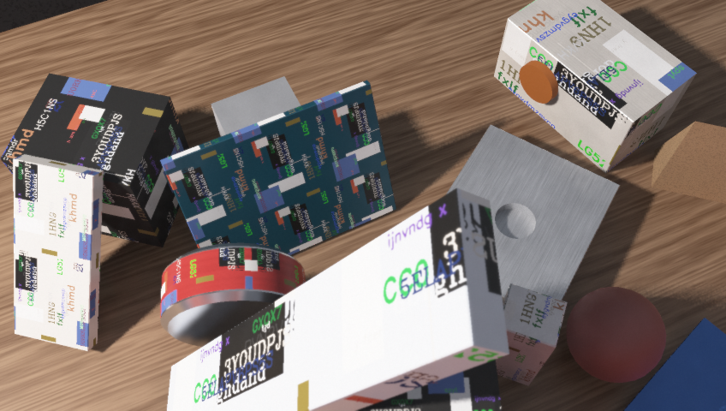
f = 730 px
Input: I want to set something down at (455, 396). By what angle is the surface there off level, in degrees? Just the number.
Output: 0
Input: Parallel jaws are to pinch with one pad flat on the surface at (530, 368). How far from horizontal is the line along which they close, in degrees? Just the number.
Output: 0
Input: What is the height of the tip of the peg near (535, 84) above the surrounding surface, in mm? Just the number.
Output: 6
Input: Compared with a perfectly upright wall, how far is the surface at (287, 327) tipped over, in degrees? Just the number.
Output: 36
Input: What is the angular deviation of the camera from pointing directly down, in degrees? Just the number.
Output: 29
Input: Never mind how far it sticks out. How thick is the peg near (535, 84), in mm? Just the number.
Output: 32
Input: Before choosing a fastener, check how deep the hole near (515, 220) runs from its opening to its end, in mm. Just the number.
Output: 8
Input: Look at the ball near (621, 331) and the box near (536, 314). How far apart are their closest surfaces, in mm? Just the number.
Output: 11
